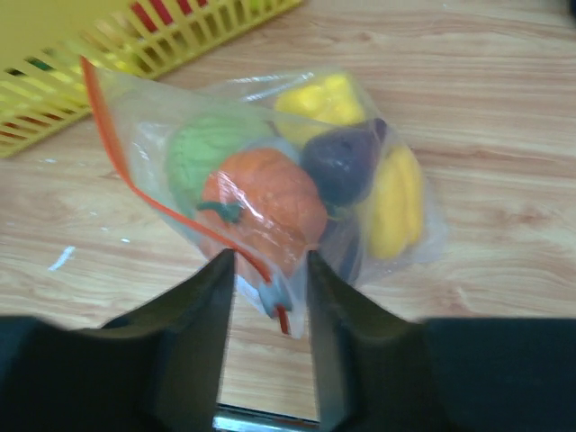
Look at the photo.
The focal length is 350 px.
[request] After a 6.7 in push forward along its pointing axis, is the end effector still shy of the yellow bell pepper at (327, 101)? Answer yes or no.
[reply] No
